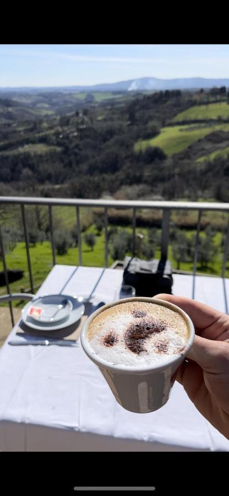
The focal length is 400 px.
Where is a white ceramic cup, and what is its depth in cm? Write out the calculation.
Pixel: (139, 379)
Edge pixels: (125, 298), (148, 412)
Size in the image = √((148 − 125)² + (412 − 298)²) = 116 px
Actual size ≈ 8.2 cm
Depth = focal length × actual size ÷ size in the image = 400 × 8.2 ÷ 116 = 28.3 cm
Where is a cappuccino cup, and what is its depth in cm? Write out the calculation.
Pixel: (138, 349)
Edge pixels: (130, 298), (148, 411)
Size in the image = √((148 − 130)² + (411 − 298)²) = 114 px
Actual size ≈ 8.3 cm
Depth = focal length × actual size ÷ size in the image = 400 × 8.3 ÷ 114 = 29.1 cm
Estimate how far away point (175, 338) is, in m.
0.288
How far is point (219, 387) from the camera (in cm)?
33.4
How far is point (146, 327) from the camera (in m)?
0.299
